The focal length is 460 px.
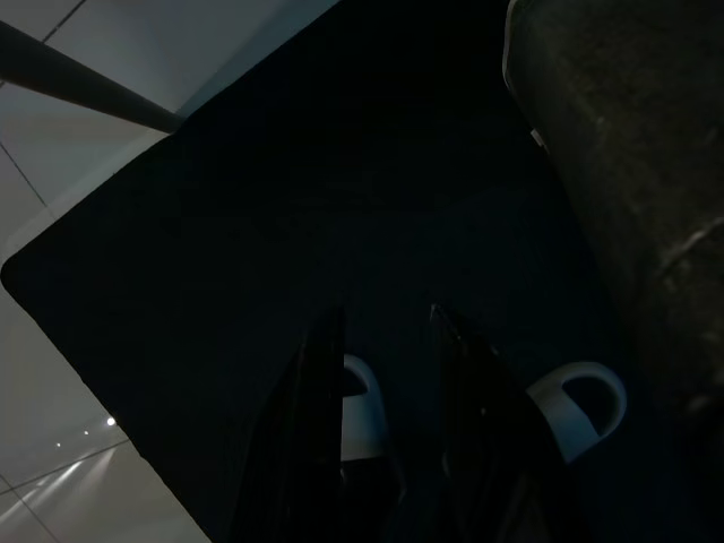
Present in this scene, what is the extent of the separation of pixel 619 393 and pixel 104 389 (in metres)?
0.634

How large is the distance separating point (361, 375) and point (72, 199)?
0.410 metres

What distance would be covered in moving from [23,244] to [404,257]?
1.620 feet

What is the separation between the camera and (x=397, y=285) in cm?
49.7

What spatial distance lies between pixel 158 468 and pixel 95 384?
14.6 centimetres

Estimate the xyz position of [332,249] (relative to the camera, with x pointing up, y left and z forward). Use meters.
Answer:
(0.023, 0.037, 0.508)

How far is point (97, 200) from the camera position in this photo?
0.553m

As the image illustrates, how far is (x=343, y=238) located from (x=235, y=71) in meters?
0.202

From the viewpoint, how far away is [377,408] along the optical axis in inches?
19.66

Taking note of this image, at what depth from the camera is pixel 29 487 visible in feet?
2.368

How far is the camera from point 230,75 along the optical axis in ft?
1.541

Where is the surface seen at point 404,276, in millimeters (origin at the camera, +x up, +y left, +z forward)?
(-7, -41, 495)

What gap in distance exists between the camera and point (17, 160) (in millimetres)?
560

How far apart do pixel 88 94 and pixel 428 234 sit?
0.315m

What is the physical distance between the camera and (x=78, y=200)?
21.97 inches

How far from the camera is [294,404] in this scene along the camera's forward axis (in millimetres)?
73

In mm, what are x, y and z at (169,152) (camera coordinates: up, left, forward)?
(131, 219, 512)

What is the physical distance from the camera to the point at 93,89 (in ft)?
1.014
